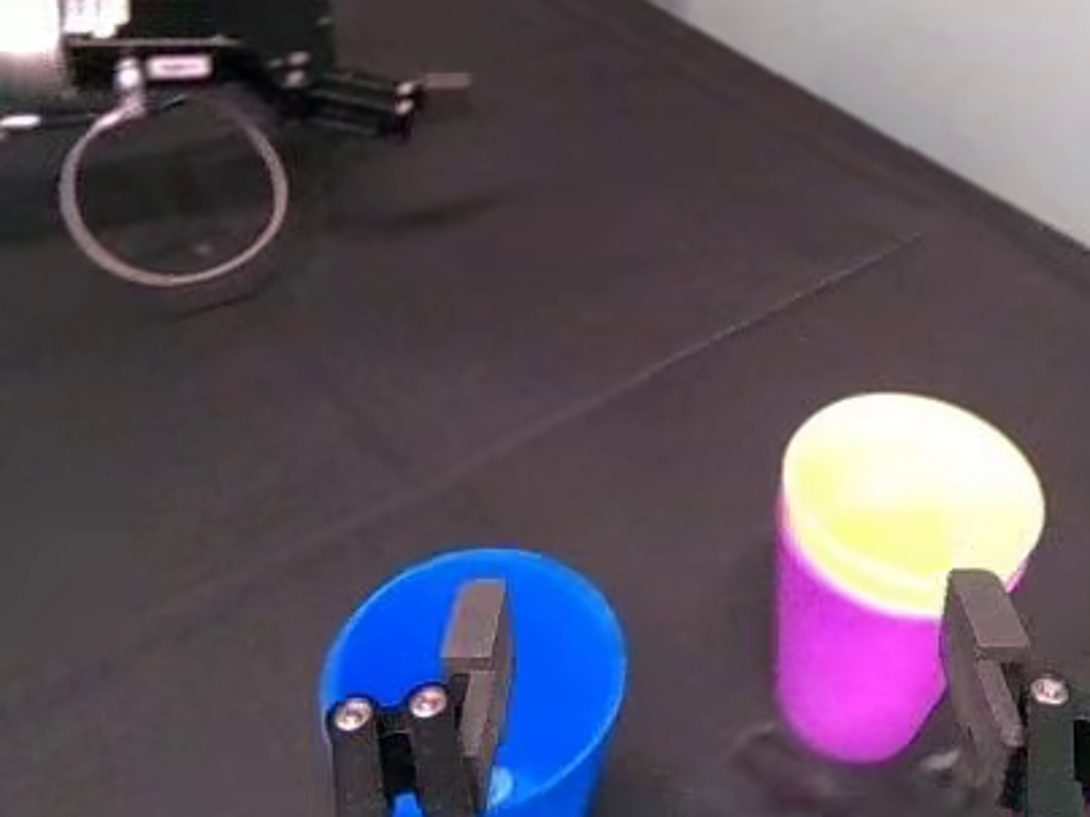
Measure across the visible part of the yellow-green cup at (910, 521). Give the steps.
Real span ≈ 10.2 cm
Opposite edges: (906, 749), (913, 397)
Span in the image = sqrt((913 - 906)^2 + (749 - 397)^2) = 352 px
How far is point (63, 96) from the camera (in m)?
0.405
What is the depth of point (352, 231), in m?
0.501
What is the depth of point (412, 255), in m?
0.489
